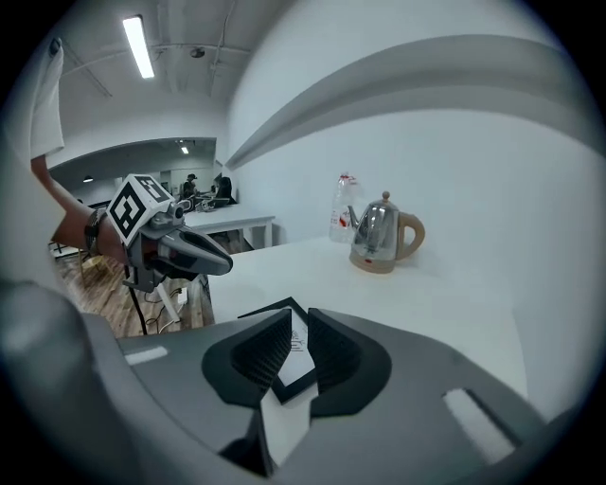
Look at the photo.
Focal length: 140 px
**Along the viewing direction, how far away is point (235, 257)? In cm, please.**
44.1

**Of point (207, 122) and point (396, 307), which is a longer way from the camera?**
point (207, 122)

**farther from camera: point (234, 180) or point (292, 175)?**
point (234, 180)

